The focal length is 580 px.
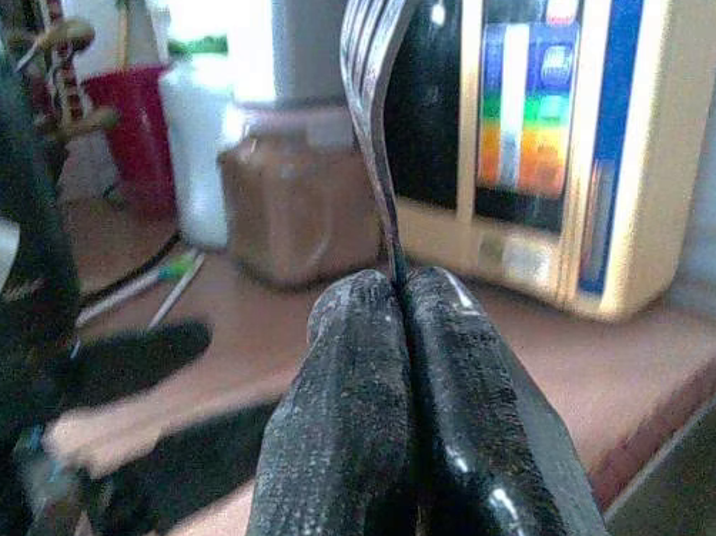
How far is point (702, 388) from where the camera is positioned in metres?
0.336

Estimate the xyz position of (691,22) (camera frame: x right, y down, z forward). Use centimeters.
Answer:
(18.7, -13.8, 31.5)

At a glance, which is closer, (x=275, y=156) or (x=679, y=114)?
(x=679, y=114)

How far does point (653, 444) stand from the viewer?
0.964ft

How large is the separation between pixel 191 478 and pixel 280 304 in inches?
11.35

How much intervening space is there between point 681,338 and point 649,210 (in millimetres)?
97

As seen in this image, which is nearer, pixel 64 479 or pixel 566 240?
pixel 64 479

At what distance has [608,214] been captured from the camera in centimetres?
34.7

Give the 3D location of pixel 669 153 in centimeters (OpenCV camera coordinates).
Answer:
(18.8, -6.9, 33.9)

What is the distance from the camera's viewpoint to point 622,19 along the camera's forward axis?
1.022 ft

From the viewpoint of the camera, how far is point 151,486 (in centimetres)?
15.7

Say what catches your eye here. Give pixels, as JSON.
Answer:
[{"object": "fork", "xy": [378, 93]}]

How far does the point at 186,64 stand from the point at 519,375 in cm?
51.9

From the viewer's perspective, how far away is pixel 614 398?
0.323m

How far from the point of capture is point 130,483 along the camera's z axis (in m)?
0.155

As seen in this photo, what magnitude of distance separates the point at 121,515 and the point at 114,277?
385mm

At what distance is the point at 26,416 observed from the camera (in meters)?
0.168

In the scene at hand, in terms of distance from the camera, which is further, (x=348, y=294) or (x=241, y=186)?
(x=241, y=186)
